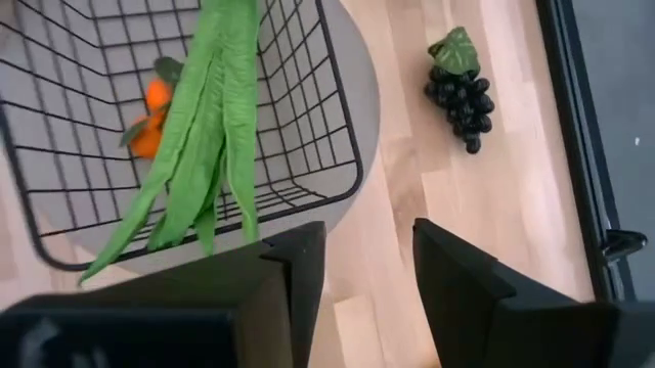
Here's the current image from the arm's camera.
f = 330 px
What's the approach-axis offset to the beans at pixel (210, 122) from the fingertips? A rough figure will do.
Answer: about 15cm
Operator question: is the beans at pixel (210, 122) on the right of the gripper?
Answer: nope
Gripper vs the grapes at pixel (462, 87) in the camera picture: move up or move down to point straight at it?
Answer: up
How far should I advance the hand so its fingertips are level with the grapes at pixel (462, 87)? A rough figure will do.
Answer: about 31cm
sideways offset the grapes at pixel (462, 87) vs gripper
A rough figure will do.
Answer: right: 15cm
